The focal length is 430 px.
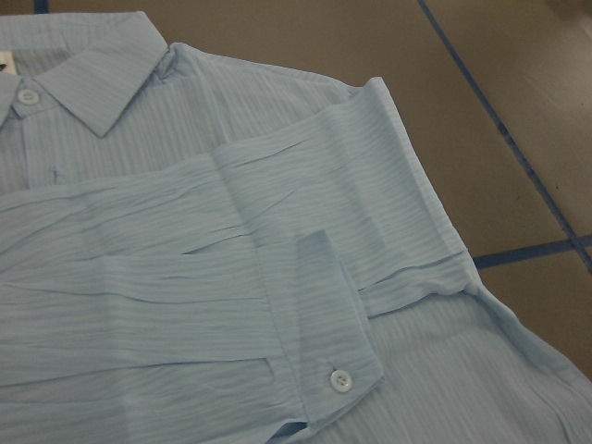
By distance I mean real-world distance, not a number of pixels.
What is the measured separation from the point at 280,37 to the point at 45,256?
295mm

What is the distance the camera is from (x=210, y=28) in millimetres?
402

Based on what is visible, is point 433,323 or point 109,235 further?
point 433,323

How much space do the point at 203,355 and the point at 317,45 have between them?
321 millimetres

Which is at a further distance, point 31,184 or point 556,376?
point 556,376

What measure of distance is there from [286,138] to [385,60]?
16.8 cm

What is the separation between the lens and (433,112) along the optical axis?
1.382ft

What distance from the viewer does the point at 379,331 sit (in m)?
0.286

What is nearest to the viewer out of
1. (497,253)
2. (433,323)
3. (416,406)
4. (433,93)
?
(416,406)

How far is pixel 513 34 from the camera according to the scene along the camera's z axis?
543 millimetres

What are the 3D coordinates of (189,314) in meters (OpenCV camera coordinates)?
(-0.064, 0.054, 0.258)

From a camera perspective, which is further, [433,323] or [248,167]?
[248,167]

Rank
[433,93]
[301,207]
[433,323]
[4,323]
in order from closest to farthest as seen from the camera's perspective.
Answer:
1. [4,323]
2. [433,323]
3. [301,207]
4. [433,93]

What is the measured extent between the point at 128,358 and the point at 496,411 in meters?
0.231

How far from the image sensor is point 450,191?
372 millimetres

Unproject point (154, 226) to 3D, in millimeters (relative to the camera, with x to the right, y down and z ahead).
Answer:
(-93, 1, 282)

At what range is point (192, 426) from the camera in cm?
23.0

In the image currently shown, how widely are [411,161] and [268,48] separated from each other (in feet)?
0.569

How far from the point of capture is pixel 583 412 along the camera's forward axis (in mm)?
292

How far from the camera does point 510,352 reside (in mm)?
302

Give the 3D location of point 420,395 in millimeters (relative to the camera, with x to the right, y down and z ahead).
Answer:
(78, 108, 271)

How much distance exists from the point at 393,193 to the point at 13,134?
0.280 meters

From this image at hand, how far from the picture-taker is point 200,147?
1.073ft
